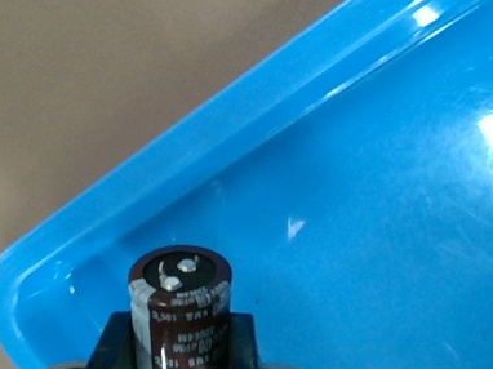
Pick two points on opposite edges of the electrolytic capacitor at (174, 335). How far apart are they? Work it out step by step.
Actual span ≈ 2.7 cm
Endpoints: (134, 335), (230, 335)
Span in pixels = 230 − 134 = 96 px
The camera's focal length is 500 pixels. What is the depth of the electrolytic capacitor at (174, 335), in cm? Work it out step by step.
Depth = focal length × actual span ÷ span in pixels = 500 × 2.7 ÷ 96 = 14.1 cm
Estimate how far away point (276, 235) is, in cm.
19.5
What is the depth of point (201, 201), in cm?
19.9
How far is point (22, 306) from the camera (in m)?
0.206
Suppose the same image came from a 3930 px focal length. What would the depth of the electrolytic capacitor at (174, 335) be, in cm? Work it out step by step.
Depth = focal length × actual span ÷ span in pixels = 3930 × 2.7 ÷ 96 = 110.5 cm
